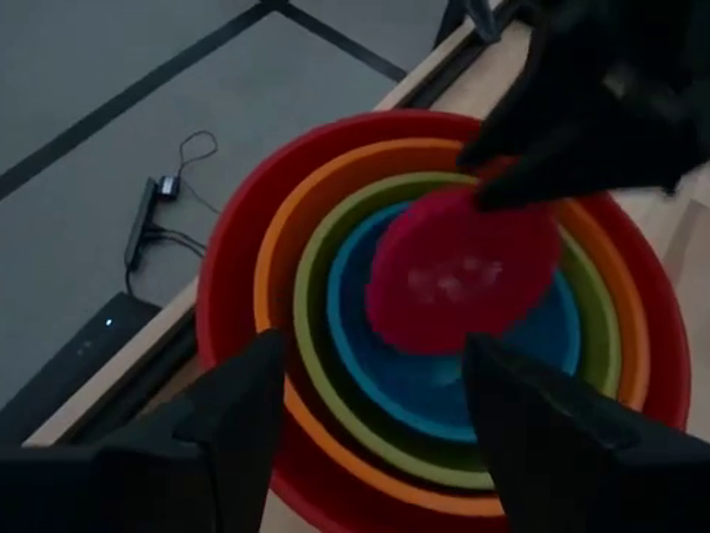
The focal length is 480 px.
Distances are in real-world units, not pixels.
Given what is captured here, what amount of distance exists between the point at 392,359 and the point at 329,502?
9.5cm

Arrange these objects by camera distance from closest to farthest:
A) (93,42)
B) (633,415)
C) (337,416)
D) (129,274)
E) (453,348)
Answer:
1. (633,415)
2. (337,416)
3. (453,348)
4. (129,274)
5. (93,42)

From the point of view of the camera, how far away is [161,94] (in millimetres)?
1624

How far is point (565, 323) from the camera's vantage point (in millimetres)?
286

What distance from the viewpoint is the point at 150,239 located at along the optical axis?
1.368m

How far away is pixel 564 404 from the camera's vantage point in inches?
2.82

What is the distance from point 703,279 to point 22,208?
5.305 ft

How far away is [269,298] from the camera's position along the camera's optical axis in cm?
25.5

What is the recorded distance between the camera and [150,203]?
140.1cm

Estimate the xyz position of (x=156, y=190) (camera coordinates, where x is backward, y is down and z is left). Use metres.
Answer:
(-1.432, -0.230, 0.604)

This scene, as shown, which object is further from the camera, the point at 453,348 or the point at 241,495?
the point at 453,348

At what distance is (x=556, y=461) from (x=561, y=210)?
268mm

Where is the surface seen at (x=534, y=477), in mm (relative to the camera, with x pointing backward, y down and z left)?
(-77, 34, -29)

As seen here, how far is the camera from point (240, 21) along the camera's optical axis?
71.91 inches

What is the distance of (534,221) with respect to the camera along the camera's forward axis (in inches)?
9.88

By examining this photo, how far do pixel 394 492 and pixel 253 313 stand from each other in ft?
0.377

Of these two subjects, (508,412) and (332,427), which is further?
(332,427)
